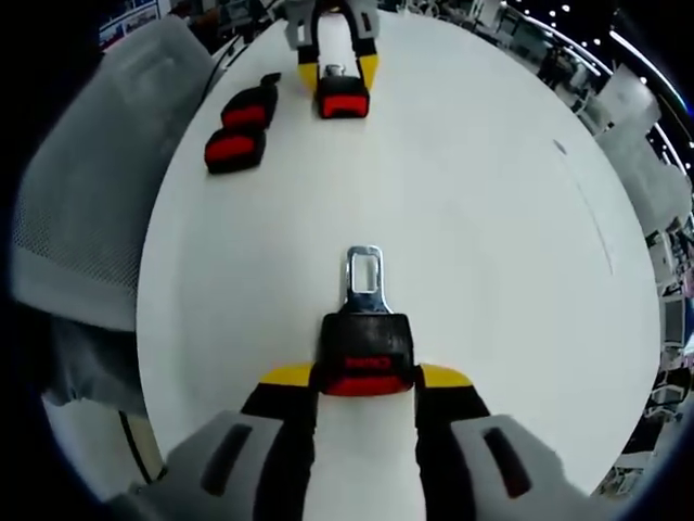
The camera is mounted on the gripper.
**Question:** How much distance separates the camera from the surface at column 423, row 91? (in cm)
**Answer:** roughly 25 cm

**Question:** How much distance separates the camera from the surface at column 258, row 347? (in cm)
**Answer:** roughly 14 cm

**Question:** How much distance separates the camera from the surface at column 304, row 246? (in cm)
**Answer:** roughly 16 cm

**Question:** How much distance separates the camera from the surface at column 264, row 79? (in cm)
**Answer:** roughly 22 cm

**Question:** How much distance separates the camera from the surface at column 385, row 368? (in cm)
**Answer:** roughly 11 cm

